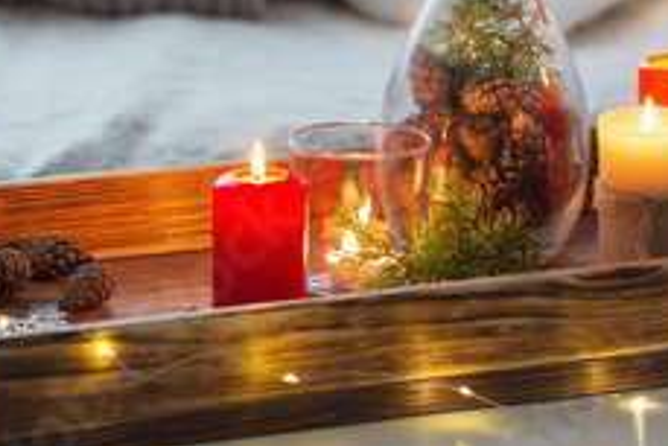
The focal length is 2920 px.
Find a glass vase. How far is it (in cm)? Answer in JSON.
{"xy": [497, 59], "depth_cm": 172.0}
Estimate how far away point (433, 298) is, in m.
1.629
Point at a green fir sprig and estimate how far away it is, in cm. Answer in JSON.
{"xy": [444, 243], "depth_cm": 168.4}
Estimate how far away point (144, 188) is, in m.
1.830
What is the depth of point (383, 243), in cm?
168.7
